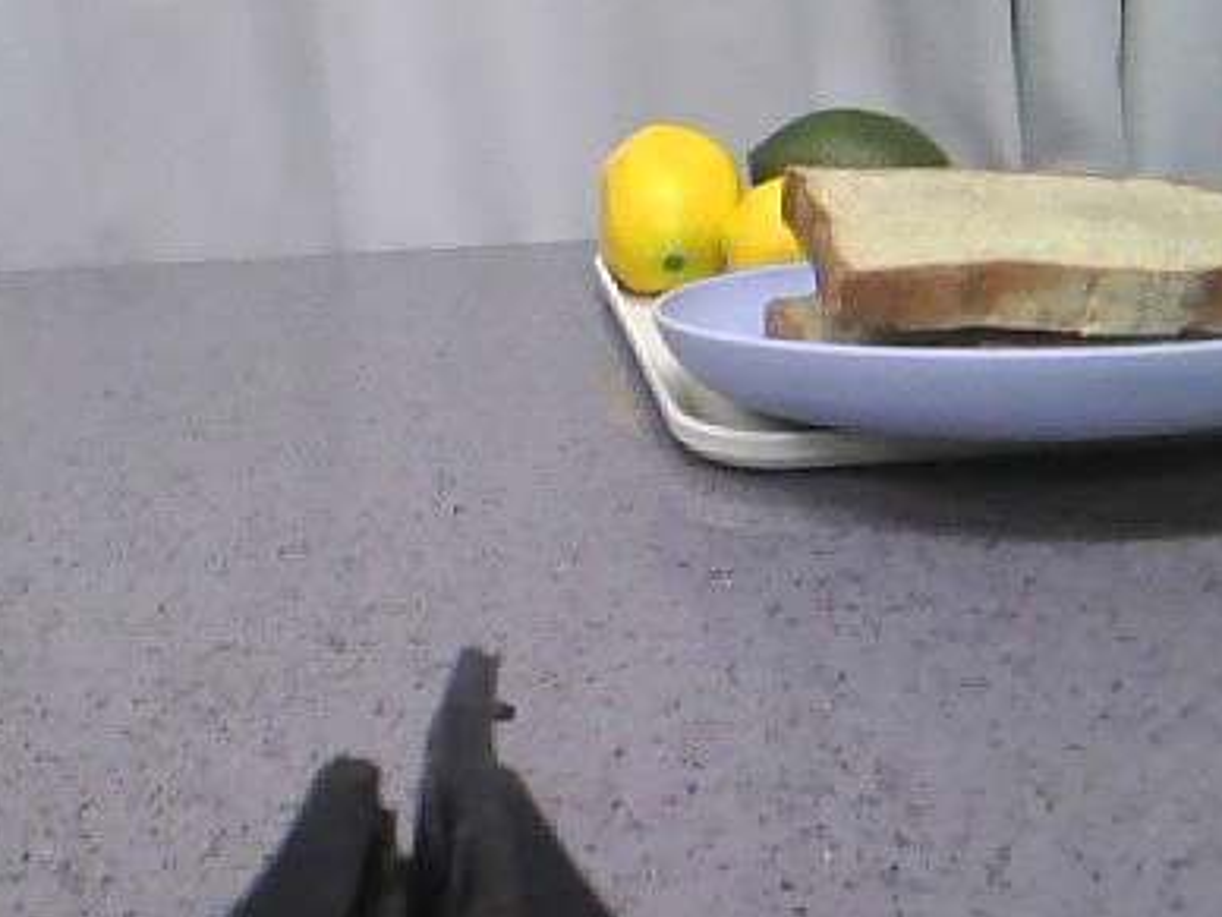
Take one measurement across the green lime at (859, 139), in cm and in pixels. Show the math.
Real size ≈ 6.8 cm
Endpoints: (755, 150), (924, 133)
Apparent size = √((924 - 755)² + (150 - 133)²) = 170 px
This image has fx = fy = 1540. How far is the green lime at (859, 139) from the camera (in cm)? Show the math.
Depth = focal length × real size / apparent size = 1540 × 6.8 / 170 = 61.6 cm
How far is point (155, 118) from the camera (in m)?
0.74
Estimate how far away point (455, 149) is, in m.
0.76
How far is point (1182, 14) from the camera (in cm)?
73.1
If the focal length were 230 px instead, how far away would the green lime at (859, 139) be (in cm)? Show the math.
Depth = focal length × real size / apparent size = 230 × 6.8 / 170 = 9.2 cm
